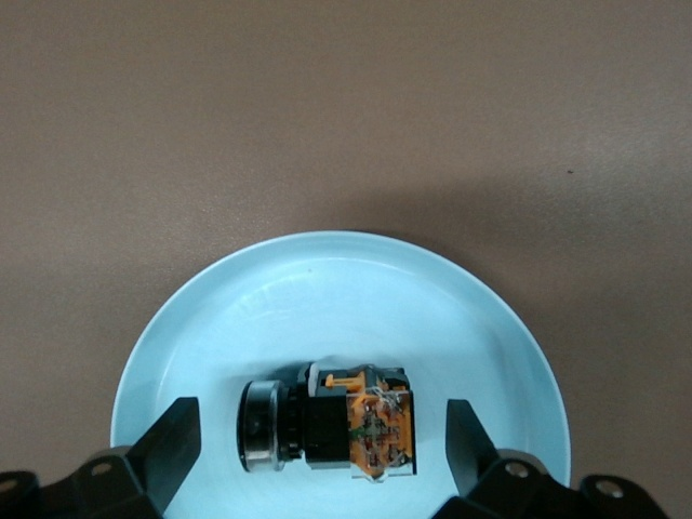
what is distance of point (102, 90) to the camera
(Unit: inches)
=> About 7.1 in.
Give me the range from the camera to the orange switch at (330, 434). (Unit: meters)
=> About 0.154 m.
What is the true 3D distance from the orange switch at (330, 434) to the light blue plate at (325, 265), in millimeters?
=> About 64 mm.
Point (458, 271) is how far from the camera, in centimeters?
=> About 16.0 cm.
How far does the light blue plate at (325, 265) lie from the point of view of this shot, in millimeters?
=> About 169 mm.
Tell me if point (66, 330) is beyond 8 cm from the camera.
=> Yes.
